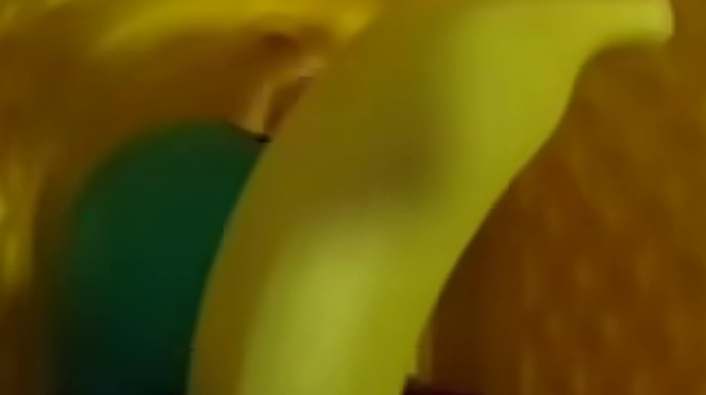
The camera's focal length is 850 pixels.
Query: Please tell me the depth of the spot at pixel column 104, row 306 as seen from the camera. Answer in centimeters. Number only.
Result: 19.5
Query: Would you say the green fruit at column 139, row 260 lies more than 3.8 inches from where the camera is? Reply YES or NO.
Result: YES
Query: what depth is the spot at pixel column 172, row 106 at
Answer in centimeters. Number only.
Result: 22.1
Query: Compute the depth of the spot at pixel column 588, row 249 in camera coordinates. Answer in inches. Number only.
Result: 8.3
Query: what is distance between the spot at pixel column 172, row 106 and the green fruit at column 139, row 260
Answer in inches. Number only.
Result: 1.9
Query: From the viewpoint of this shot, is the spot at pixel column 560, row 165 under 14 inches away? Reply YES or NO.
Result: YES
